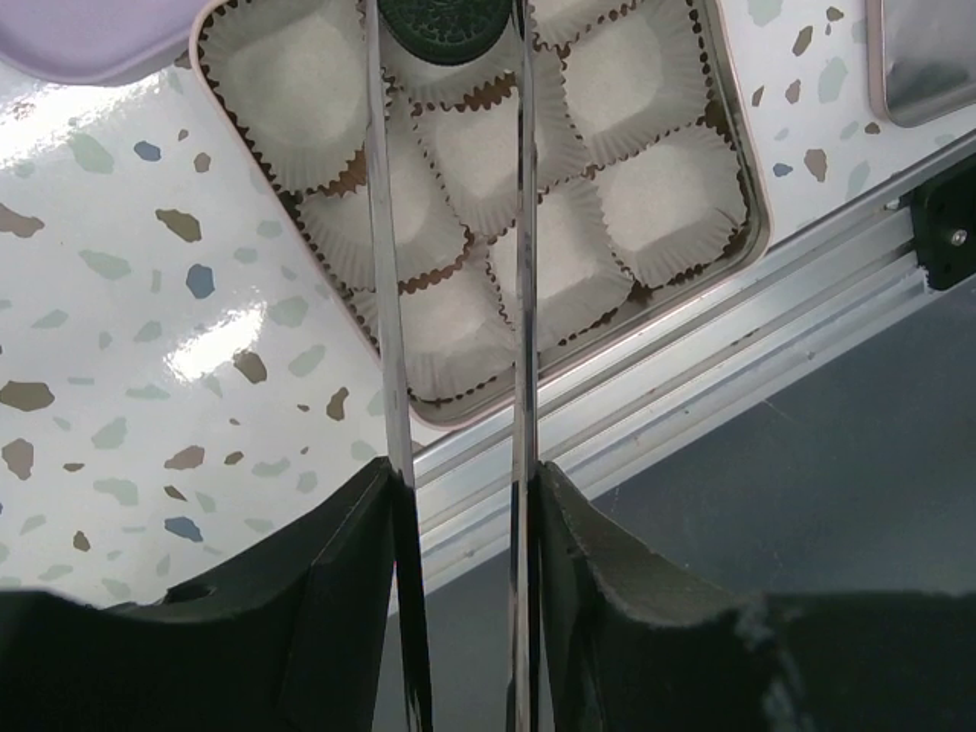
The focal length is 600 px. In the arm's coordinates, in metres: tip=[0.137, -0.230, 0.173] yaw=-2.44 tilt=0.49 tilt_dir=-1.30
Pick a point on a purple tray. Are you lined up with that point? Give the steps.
Purple tray: at (69, 41)
Where the gripper would land: (409, 310)
Offset right in the picture ≈ -0.121 m
Offset up in the picture ≈ 0.106 m
Picture right, in the arm's axes = (cos(yaw), sin(yaw)) = (cos(-2.44), sin(-2.44)) = (-0.764, -0.645)
Picture up, in the arm's axes = (-sin(yaw), cos(yaw)) = (0.645, -0.764)
Move = offset right · picture right + offset up · picture up = -0.121 · (-0.764, -0.645) + 0.106 · (0.645, -0.764) = (0.161, -0.003) m
Goal = tip + move = (0.137, -0.230) + (0.161, -0.003) = (0.298, -0.233) m
Distance to move = √(0.161² + (-0.003)²) = 0.161 m
Lined up (within 0.02 m)? 0.161 ≥ 0.02, so no
